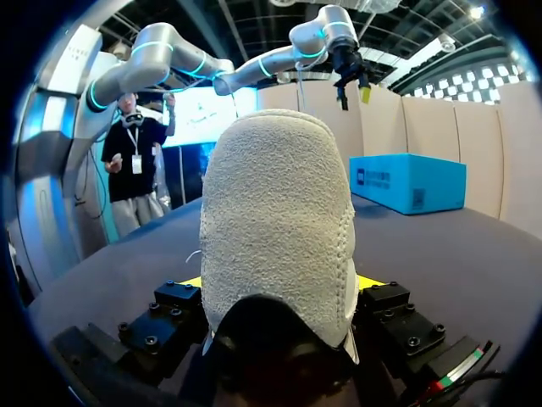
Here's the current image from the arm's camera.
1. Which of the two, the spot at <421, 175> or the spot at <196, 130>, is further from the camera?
spot at <196, 130>
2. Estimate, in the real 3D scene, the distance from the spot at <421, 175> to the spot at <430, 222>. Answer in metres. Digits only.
0.114
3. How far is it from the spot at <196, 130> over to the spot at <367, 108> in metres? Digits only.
1.803
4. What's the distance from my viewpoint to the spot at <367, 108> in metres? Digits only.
1.532
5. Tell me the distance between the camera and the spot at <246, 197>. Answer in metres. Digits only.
0.053
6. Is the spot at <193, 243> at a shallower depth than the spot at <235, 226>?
No.
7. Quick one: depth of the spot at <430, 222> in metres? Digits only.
0.279
